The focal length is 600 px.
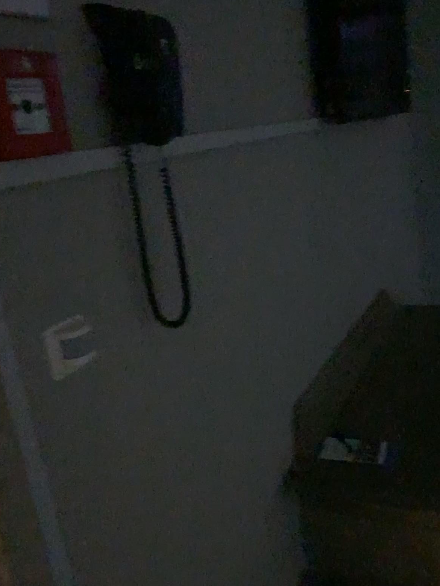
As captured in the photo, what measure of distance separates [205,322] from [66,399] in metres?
0.48

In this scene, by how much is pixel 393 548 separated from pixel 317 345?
0.72 meters

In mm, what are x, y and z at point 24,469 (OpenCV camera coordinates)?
(-260, 235, 796)

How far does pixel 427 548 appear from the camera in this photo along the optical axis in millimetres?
1712

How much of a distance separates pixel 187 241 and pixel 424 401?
1.16 metres

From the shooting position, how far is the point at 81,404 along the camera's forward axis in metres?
0.94

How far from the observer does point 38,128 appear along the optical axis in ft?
2.74

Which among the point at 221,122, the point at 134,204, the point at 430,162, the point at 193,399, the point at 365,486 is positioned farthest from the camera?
the point at 430,162

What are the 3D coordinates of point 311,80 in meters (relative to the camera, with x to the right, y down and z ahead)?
(0.32, -0.73, 2.06)

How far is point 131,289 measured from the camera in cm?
107

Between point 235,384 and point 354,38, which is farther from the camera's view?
point 354,38

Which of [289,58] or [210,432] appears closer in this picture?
[210,432]

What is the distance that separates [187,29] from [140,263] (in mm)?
567

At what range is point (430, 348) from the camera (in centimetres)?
243

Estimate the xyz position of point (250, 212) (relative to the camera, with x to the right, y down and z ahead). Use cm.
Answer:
(8, -22, 161)

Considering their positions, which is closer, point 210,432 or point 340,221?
point 210,432

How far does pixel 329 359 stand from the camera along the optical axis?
2.27 meters

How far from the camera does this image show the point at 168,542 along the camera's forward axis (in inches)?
47.4

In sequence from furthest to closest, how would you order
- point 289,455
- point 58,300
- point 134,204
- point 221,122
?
point 289,455 → point 221,122 → point 134,204 → point 58,300

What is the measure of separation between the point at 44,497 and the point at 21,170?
43 centimetres

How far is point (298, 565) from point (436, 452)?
57cm

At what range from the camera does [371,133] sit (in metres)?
3.03

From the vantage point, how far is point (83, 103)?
98 cm
